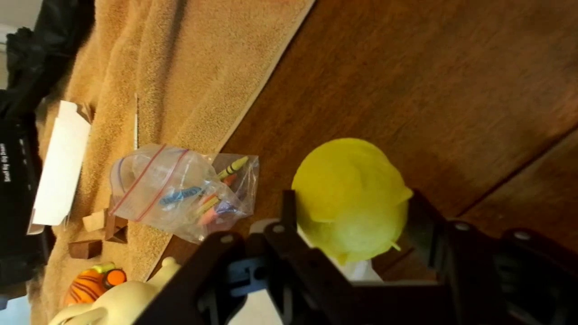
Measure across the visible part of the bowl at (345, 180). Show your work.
Physical size ≈ 5.7 cm
Opposite edges: (343, 138), (363, 260)
Apparent size = sqrt((363 - 343)^2 + (260 - 138)^2) = 124 px
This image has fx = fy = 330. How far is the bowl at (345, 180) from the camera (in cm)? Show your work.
Depth = focal length * physical size / apparent size = 330 * 5.7 / 124 = 15.2 cm
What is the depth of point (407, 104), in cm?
21.4
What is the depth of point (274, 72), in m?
0.289
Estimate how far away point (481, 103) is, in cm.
18.7
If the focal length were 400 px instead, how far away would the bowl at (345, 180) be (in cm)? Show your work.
Depth = focal length * physical size / apparent size = 400 * 5.7 / 124 = 18.4 cm
